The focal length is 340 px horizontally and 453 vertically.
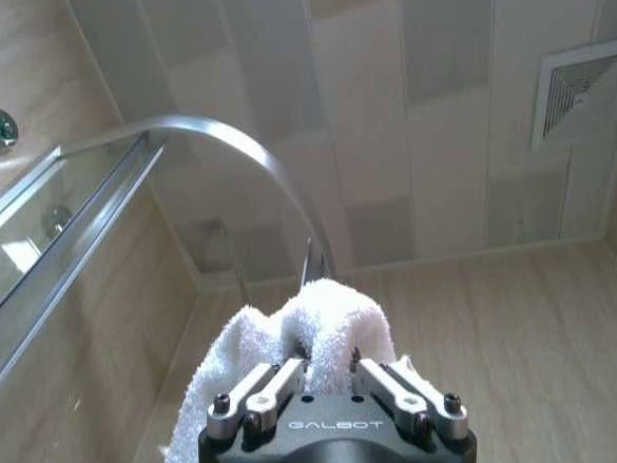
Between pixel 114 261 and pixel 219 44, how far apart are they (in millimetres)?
769

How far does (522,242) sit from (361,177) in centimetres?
75.5

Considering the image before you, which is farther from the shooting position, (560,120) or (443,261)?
(443,261)

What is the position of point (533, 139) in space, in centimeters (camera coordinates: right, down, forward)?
(85.1, -26.0, 131.1)

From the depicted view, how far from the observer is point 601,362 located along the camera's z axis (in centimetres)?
116.4

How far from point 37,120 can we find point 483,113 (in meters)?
1.568

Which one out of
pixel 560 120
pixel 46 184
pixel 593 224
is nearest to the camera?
pixel 46 184

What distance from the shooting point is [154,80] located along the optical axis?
4.549 feet

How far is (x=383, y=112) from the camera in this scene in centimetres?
132.0

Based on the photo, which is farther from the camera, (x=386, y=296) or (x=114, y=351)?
(x=386, y=296)

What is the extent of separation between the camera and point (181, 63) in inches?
52.74

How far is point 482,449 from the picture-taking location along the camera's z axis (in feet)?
3.455

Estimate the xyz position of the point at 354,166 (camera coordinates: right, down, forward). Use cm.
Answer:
(19.2, -20.4, 143.8)

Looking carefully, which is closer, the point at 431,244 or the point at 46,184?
the point at 46,184

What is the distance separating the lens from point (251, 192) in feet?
5.119

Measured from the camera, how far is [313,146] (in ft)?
4.659

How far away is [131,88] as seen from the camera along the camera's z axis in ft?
4.639

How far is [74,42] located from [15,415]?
100.4 centimetres

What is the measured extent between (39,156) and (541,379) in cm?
180.2

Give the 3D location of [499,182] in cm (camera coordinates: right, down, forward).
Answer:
(77.6, -14.8, 140.5)

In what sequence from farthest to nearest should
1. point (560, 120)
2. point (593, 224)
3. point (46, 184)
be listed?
point (593, 224), point (560, 120), point (46, 184)

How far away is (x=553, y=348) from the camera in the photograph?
4.050ft

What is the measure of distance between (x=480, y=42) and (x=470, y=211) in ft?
1.714
